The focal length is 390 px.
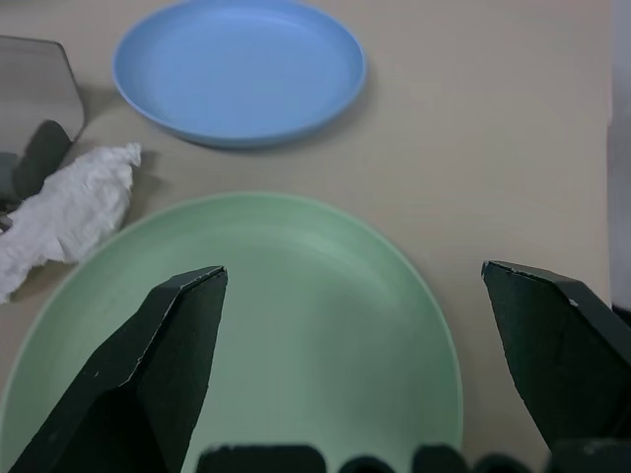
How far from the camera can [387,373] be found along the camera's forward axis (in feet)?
0.590

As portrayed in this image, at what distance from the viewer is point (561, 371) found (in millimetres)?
72

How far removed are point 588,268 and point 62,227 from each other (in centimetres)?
29.4

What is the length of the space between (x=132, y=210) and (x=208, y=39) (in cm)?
17.8

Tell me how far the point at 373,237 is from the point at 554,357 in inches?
5.63

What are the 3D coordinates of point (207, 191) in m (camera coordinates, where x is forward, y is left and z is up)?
(0.230, 0.061, 0.027)

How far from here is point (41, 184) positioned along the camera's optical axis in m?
0.221

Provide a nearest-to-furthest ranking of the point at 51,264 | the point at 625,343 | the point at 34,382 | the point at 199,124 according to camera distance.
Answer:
the point at 625,343, the point at 34,382, the point at 51,264, the point at 199,124

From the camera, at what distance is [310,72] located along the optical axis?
0.984 feet

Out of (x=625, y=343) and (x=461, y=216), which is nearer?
(x=625, y=343)

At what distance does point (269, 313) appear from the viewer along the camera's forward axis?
0.194 m

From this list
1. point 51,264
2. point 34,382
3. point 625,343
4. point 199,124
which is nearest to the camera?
point 625,343

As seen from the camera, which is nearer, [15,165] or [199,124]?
[15,165]

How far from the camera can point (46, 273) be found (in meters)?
0.195

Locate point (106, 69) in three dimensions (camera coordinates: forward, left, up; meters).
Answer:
(0.289, 0.153, 0.127)

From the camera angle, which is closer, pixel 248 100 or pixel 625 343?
pixel 625 343

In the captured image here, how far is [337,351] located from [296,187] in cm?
10.0

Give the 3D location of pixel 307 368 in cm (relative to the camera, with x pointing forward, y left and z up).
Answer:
(18.1, 0.1, -6.1)

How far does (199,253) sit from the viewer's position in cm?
20.5

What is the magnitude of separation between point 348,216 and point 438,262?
0.181ft

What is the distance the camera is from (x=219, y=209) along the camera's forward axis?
0.216 m

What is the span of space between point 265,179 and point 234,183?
0.063 feet

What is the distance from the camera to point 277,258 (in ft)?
0.685
